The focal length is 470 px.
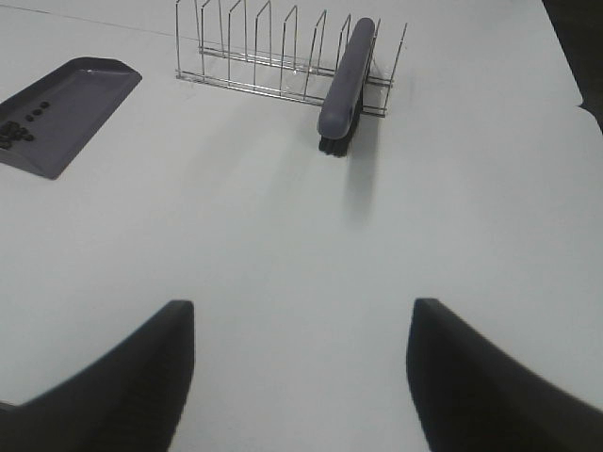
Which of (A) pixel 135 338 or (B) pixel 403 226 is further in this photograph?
(B) pixel 403 226

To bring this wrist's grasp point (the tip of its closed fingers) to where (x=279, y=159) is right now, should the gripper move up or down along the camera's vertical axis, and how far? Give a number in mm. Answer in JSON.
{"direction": "up", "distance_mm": 91}

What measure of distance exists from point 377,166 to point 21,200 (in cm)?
38.5

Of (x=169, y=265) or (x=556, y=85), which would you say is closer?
(x=169, y=265)

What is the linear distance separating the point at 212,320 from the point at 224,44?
0.48 metres

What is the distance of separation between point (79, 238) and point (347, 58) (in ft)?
1.11

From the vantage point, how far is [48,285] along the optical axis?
410mm

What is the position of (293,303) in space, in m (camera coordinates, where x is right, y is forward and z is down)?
(-0.007, 0.419, 0.084)

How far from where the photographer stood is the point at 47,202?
1.562ft

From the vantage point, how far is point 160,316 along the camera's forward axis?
0.344 feet

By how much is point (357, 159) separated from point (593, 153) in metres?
0.32

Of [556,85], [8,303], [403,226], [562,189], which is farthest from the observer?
[556,85]

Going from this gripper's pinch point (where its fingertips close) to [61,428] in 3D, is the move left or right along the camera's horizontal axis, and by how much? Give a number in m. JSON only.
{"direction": "left", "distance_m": 0.033}

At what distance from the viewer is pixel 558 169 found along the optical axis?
1.943 ft

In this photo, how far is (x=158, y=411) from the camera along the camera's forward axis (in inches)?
3.66

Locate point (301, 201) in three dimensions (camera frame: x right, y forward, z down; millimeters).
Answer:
(-1, 512, -10)

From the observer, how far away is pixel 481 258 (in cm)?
47.7

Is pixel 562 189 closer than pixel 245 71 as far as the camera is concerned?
Yes

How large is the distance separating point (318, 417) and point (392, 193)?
26.6 cm

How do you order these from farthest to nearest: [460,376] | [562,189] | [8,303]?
[562,189] > [8,303] > [460,376]

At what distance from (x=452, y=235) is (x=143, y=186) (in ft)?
1.09

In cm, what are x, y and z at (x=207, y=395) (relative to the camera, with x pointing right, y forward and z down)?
(-7.1, 35.7, 14.0)

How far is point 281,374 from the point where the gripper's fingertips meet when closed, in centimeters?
27.2

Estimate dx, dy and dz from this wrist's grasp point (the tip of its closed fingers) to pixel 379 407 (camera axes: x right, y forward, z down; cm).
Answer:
(5.9, 24.2, 12.0)

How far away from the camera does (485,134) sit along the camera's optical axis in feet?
2.07

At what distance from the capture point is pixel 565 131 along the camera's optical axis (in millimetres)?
652

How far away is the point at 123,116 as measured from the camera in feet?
1.93
